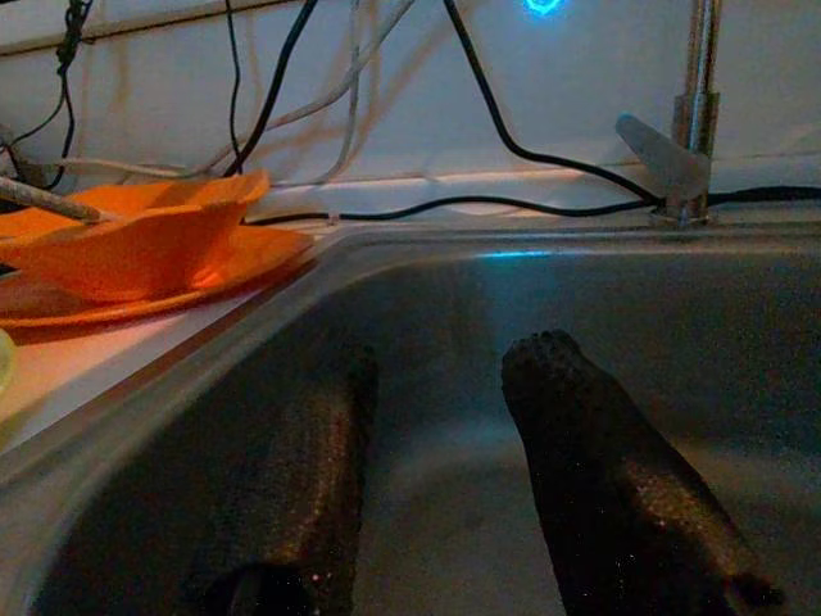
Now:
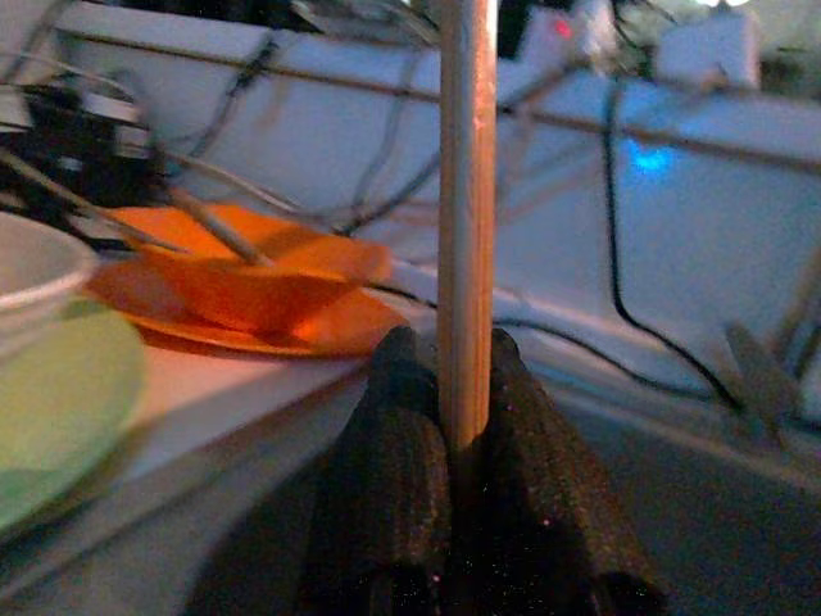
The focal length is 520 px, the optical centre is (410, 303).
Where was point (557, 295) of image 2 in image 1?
[461, 162]
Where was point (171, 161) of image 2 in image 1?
[49, 171]
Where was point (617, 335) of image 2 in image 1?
[530, 179]
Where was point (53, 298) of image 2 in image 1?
out of view
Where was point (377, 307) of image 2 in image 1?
[279, 234]
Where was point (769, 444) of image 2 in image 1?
[696, 228]
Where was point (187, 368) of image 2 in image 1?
[76, 348]
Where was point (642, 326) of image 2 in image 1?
[548, 160]
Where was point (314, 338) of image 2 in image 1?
[217, 281]
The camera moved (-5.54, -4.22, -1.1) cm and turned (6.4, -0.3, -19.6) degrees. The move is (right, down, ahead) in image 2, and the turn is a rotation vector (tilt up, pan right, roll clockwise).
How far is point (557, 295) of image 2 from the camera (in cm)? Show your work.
Match in image 1: (461, 162)
Lens distortion: small
Without the rotation = (461, 162) rotated by (-6.4, 0.3, 19.6) degrees = (496, 247)
Disparity in x = 496 - 557 = -61 px
Pixels from centre = 496 - 410 = 86 px
Depth = (focal length * move right - pixels from centre * move ahead) / disparity = (520 * (-5.54) - 86 * (-1.1)) / (-61) = (-2880.8 - (-94.6)) / (-61) = -2786.2 / (-61) = 45.7 cm
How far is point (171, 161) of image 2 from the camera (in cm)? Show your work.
Match in image 1: (49, 171)
Lens distortion: small
Without the rotation = (49, 171) rotated by (-6.4, 0.3, 19.6) degrees = (118, 123)
Disparity in x = 118 - 171 = -53 px
Pixels from centre = 118 - 410 = -292 px
Depth = (focal length * move right - pixels from centre * move ahead) / disparity = (520 * (-5.54) - (-292) * (-1.1)) / (-53) = (-2880.8 - 321.2) / (-53) = -3202 / (-53) = 60.4 cm
